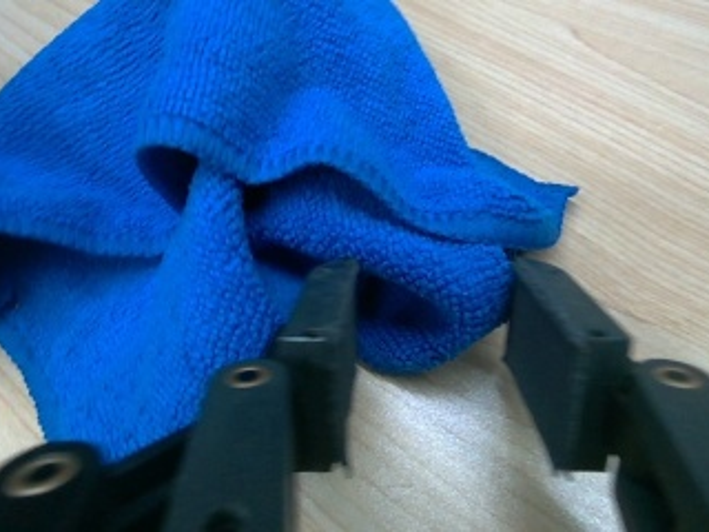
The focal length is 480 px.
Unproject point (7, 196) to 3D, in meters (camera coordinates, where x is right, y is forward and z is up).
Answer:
(-0.080, 0.118, 0.016)

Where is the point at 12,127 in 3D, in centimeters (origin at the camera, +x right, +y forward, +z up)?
(-9.6, 14.3, 3.9)

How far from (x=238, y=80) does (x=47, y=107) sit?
2.99 inches

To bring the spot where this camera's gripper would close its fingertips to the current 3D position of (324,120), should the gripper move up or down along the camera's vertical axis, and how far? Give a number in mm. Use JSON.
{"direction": "up", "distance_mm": 36}

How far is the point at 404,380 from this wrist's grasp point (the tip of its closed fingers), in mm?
21

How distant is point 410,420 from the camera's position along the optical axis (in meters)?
0.114

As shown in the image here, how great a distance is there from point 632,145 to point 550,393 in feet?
0.355

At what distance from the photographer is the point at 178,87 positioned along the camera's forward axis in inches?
3.78

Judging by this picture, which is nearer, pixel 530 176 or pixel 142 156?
pixel 142 156

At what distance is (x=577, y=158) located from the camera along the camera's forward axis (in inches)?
5.74

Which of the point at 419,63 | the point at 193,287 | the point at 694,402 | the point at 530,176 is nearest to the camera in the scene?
the point at 694,402

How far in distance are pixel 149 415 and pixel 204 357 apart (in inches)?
0.61

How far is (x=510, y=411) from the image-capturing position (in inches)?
4.37

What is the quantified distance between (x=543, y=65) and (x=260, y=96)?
0.119m

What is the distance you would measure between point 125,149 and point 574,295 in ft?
0.410

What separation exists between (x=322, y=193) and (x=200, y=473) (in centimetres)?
6.2

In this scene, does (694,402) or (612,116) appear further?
(612,116)

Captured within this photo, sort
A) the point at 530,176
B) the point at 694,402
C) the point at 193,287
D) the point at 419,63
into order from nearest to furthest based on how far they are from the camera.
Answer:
1. the point at 694,402
2. the point at 193,287
3. the point at 419,63
4. the point at 530,176

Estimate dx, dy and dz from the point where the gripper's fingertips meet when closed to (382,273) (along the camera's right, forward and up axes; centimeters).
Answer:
(-1.2, -1.6, 0.5)

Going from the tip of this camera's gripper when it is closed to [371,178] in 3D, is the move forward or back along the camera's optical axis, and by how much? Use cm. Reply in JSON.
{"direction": "back", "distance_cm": 1.7}

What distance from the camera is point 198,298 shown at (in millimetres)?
93

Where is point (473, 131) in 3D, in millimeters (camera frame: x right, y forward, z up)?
(40, 158, 45)

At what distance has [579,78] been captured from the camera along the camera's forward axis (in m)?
0.164

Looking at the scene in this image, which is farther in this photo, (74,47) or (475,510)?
(74,47)

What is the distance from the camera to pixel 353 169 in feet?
0.307

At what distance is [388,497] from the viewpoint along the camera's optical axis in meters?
0.106

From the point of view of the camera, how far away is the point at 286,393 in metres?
0.064
